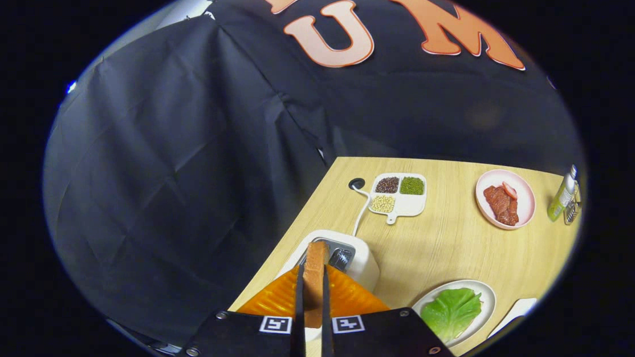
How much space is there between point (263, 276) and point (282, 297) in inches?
18.35

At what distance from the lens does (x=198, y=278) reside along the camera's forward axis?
0.620 meters

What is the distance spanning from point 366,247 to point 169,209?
2.426ft

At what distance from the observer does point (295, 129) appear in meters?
0.965

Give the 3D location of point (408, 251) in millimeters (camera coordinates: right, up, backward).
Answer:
(206, -182, -355)

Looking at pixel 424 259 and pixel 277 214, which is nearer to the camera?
pixel 424 259

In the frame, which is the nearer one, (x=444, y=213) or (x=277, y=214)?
(x=444, y=213)

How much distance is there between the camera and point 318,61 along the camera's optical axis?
62.9 centimetres

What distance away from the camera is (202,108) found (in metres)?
0.664

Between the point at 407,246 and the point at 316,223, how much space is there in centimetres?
28.0

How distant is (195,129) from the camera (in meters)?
0.657

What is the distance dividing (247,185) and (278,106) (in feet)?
1.603

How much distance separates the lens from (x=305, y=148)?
3.359ft

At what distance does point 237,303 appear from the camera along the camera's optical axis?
1.310ft

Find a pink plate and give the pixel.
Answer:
(485, 201)

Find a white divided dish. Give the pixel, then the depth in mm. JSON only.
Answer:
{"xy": [398, 195], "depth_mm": 474}

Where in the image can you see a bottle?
(564,193)

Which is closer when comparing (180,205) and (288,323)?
(288,323)

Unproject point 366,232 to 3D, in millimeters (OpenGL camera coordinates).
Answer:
(126, -157, -446)

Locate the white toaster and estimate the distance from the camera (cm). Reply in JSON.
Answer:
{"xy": [357, 262], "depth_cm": 22.5}

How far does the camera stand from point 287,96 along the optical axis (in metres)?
0.866

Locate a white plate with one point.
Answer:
[488,301]
